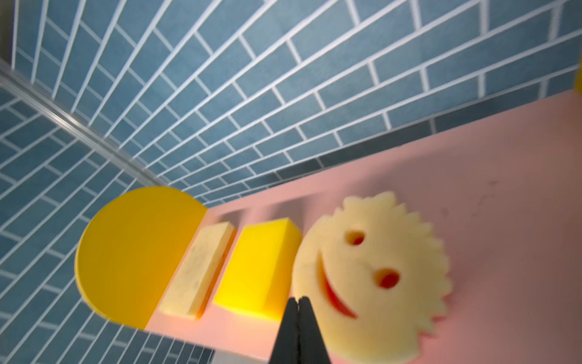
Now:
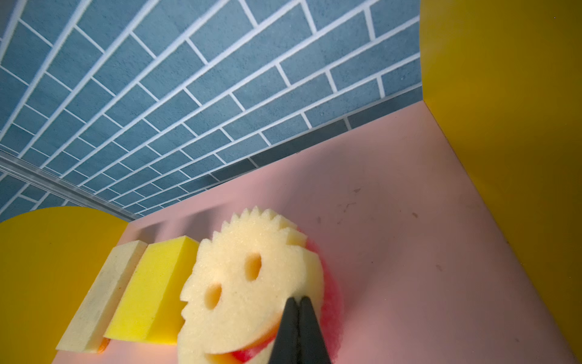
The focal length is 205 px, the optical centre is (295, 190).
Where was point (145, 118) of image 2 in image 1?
[230, 115]
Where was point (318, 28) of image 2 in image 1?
[423, 24]
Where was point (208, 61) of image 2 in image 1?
[302, 60]
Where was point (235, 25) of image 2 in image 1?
[337, 24]
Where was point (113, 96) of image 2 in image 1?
[208, 95]
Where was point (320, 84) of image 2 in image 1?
[412, 82]
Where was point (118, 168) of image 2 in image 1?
[194, 161]
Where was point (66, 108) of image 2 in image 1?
[168, 105]
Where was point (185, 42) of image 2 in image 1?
[285, 42]
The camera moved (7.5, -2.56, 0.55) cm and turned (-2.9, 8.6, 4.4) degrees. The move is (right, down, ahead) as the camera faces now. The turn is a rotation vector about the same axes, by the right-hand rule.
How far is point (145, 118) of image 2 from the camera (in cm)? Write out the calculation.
Match in image 1: (230, 115)
Lens distortion: small
Without the rotation = (230, 115) rotated by (2.9, -8.6, -4.4) degrees = (186, 105)
Disparity in x = 186 − 145 = 41 px
Pixels from centre = 186 − 295 = -109 px
Depth = (focal length × move right − pixels from centre × move ahead) ÷ disparity = (205 × 7.5 − (-109) × 0.55) ÷ 41 = (1537.5 − (-59.95)) ÷ 41 = 1597.45 ÷ 41 = 39.0 cm
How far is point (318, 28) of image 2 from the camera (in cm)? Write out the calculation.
Match in image 1: (423, 24)
Lens distortion: small, but non-square pixels can throw off triangulation
Depth ≈ 25.7 cm
